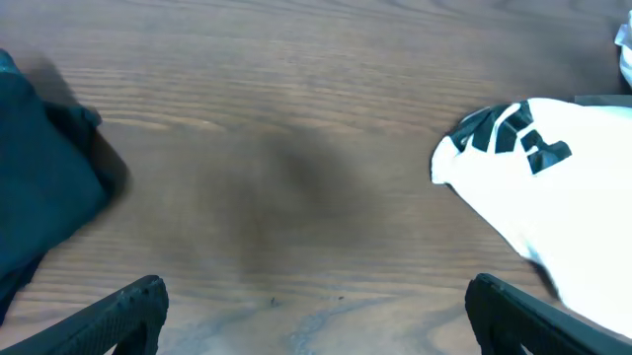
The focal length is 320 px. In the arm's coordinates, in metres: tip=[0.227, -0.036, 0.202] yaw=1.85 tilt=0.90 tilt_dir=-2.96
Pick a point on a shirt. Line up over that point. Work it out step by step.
Shirt: at (553, 198)
Going straight down, the gripper lands at: (286, 316)
Offset right in the image: about 0.273 m
Offset up in the image: about 0.114 m
Image right, in the arm's axes = (cos(yaw), sin(yaw)) = (cos(1.85), sin(1.85)) = (-0.276, 0.961)
Image up, in the arm's axes = (-sin(yaw), cos(yaw)) = (-0.961, -0.276)
Move = offset right * image right + offset up * image up = 0.273 * (-0.276, 0.961) + 0.114 * (-0.961, -0.276) = (-0.185, 0.231) m
Target = tip + move = (0.227, -0.036) + (-0.185, 0.231) = (0.042, 0.195) m
Distance to move = sqrt((-0.185)^2 + 0.231^2) = 0.296 m
Lined up already (within 0.02 m)? 0.296 >= 0.02, so no
